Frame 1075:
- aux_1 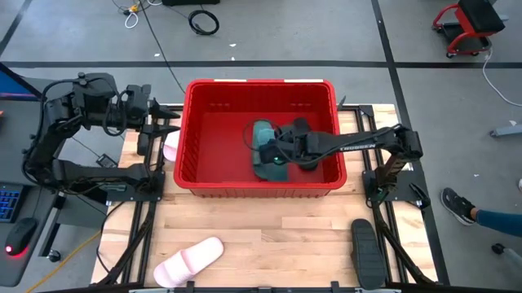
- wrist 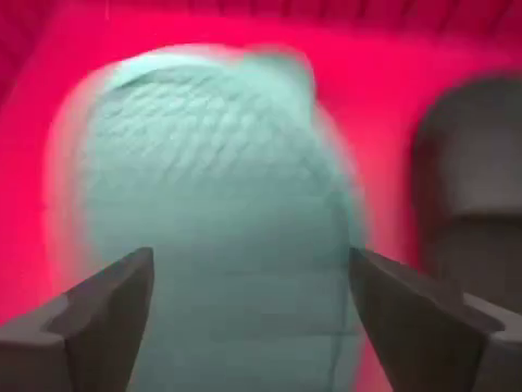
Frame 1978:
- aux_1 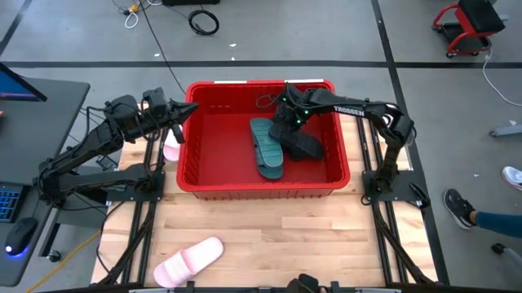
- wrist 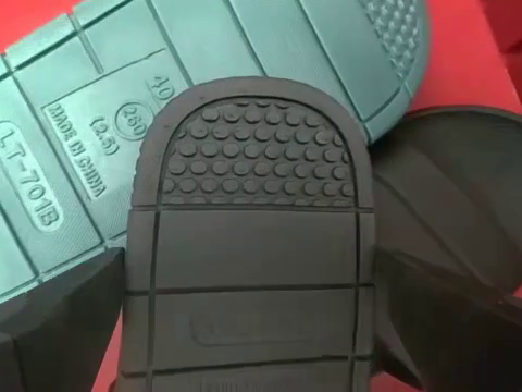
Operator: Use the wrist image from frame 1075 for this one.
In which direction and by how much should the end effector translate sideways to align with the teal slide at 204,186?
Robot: 1.7 cm left.
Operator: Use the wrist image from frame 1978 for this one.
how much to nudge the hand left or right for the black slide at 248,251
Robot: 0.3 cm left.
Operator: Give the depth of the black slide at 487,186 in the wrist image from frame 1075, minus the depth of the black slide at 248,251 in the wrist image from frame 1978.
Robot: 8.9 cm.
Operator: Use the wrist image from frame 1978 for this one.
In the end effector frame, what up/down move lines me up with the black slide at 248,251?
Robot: 0.6 cm up.
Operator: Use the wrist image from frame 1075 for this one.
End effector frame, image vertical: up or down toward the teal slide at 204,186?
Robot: Up.
